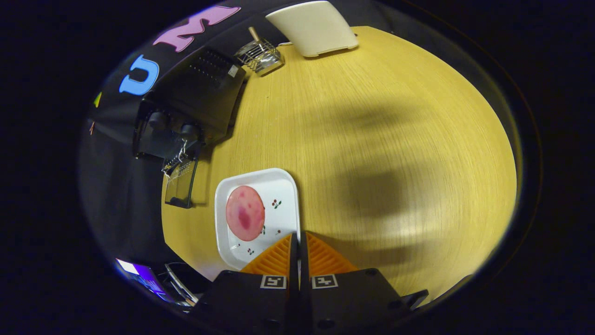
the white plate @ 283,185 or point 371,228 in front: point 371,228
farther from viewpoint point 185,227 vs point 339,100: point 185,227
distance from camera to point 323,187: 16 cm
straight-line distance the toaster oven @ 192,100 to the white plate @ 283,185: 22 cm
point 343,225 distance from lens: 14 cm
